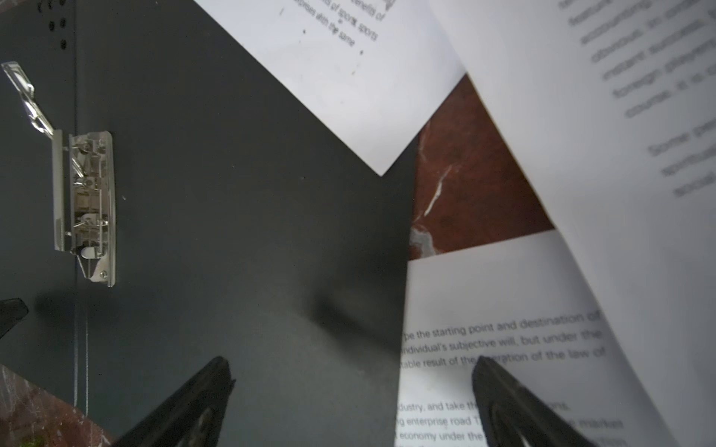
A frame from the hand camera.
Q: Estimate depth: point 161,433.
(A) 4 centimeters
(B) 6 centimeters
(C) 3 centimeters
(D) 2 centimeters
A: (B) 6 centimeters
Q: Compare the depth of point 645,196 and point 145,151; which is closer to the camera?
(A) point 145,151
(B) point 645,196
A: (B) point 645,196
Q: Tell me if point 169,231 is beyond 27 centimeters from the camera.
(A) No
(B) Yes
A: (A) No
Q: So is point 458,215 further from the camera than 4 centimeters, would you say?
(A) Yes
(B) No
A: (A) Yes
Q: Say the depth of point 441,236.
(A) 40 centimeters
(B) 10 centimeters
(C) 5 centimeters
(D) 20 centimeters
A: (B) 10 centimeters
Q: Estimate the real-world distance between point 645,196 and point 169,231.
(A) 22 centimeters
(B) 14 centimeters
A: (A) 22 centimeters
